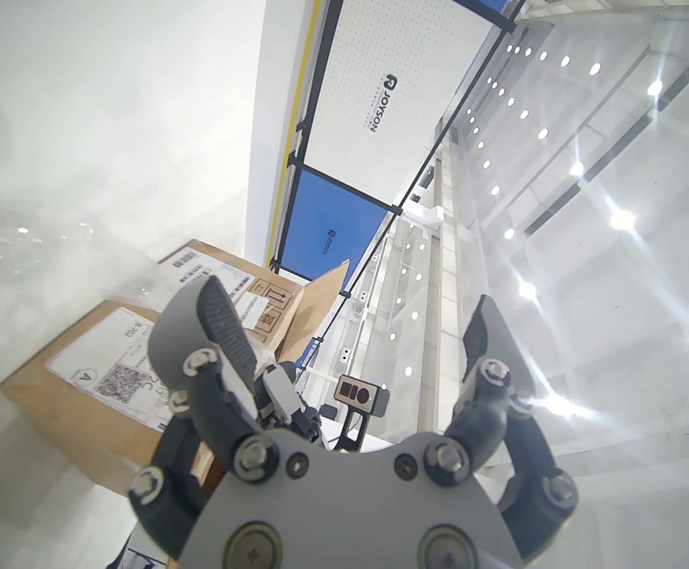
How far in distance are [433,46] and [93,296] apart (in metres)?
2.242

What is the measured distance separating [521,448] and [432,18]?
229.6 cm

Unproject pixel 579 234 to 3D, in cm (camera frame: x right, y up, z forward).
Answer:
(379.9, 84.0, 411.6)

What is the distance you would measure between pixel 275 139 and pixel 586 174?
5000 millimetres

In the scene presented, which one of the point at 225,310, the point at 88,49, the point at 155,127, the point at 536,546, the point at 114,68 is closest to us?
the point at 536,546

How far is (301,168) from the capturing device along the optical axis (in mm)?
2437

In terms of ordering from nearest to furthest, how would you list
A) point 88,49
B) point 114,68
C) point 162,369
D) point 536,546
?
point 536,546
point 162,369
point 88,49
point 114,68

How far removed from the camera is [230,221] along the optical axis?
0.418m

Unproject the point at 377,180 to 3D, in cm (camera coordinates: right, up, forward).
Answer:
(23.4, 94.5, 232.7)

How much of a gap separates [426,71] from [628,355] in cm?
425.7

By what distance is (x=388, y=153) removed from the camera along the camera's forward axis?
2151 mm

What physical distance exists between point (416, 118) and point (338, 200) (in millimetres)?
980

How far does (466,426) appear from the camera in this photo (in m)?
0.065

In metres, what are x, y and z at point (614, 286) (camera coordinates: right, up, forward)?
(3.793, -0.029, 3.481)

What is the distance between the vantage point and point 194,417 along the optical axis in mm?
64

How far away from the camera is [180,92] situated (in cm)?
21.1

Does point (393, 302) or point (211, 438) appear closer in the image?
point (211, 438)

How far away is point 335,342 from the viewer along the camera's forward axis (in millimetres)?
6721

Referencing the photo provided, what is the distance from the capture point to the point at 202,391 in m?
0.067

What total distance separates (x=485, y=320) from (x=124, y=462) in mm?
253

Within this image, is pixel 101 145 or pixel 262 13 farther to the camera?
pixel 262 13

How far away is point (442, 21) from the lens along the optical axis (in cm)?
150.6

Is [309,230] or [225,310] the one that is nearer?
[225,310]
